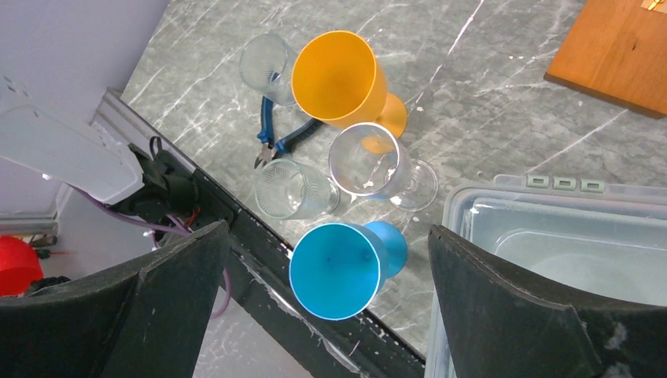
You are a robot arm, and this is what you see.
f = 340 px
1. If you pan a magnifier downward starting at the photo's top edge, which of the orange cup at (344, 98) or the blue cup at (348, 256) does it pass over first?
the orange cup
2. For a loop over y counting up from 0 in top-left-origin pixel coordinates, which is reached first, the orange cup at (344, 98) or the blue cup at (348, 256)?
the orange cup
